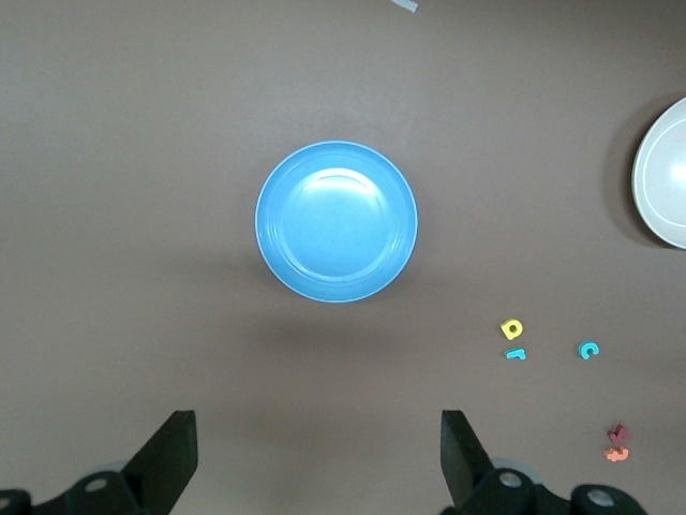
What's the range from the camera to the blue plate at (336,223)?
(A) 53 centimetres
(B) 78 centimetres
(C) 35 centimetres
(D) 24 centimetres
A
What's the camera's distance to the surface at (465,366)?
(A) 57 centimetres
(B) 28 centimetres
A
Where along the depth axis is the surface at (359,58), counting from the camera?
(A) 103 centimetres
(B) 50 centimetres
B
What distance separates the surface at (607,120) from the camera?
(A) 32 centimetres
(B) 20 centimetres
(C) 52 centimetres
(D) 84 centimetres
C
